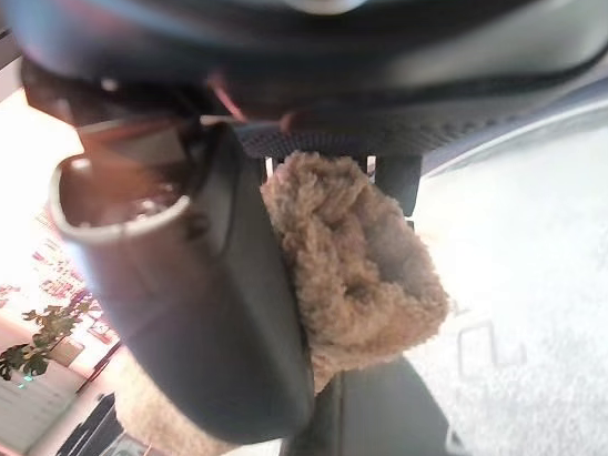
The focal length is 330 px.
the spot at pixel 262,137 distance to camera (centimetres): 7.8
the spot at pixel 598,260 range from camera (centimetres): 47.2
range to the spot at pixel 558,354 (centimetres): 41.0
